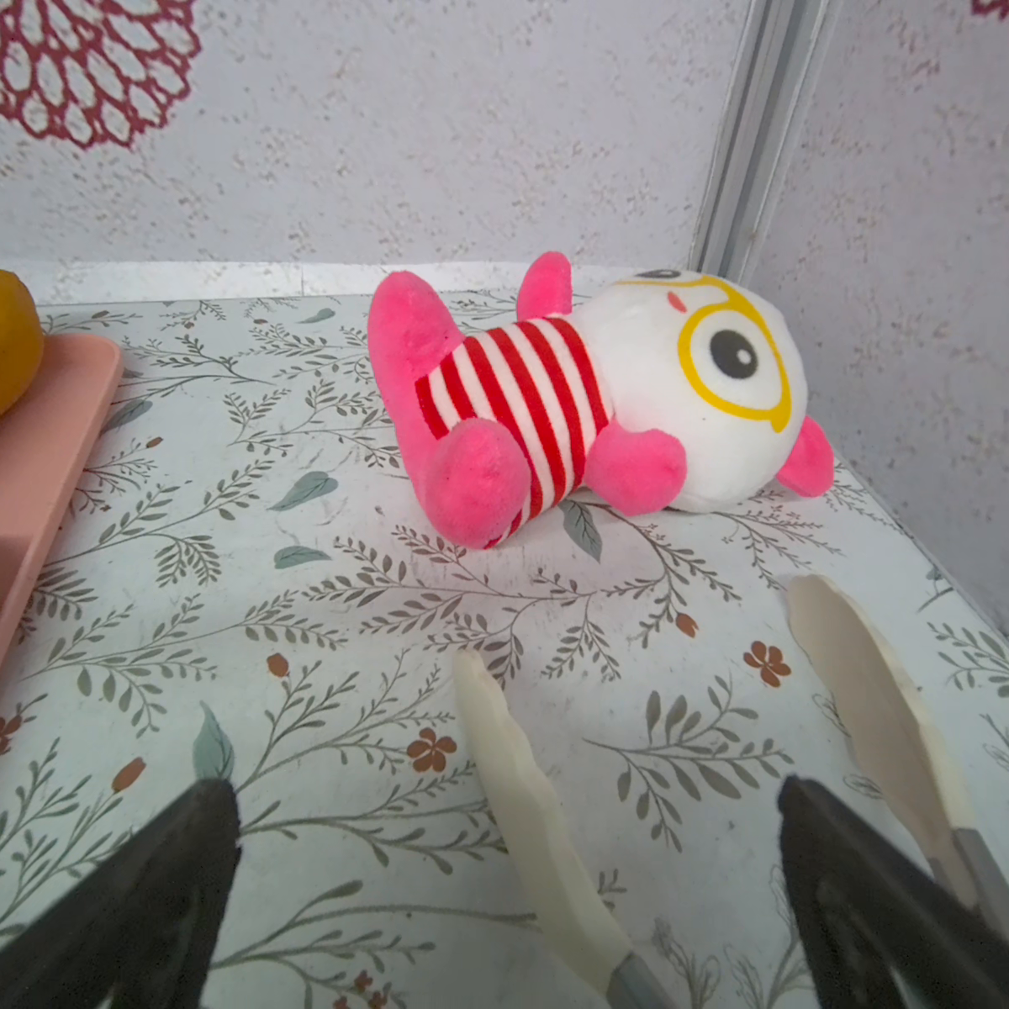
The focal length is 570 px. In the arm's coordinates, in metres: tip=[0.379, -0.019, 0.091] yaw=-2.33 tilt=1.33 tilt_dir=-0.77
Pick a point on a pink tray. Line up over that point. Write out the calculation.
Pink tray: at (37, 456)
Spot straight below the gripper: (497, 951)
Error right in the image ≈ -0.218 m
Error up in the image ≈ 0.175 m
Image right, in the arm's axes = (cos(yaw), sin(yaw)) = (cos(-2.33), sin(-2.33)) = (-0.688, -0.725)
Image up, in the arm's axes = (-sin(yaw), cos(yaw)) = (0.725, -0.688)
Move = error right × image right + error up × image up = -0.218 × (-0.688, -0.725) + 0.175 × (0.725, -0.688) = (0.277, 0.038) m
New position = tip + move = (0.379, -0.019) + (0.277, 0.038) = (0.656, 0.019) m
Distance to move = √(0.277² + 0.038²) = 0.280 m
Lined up to begin with (within 0.02 m)? 0.280 ≥ 0.02, so no
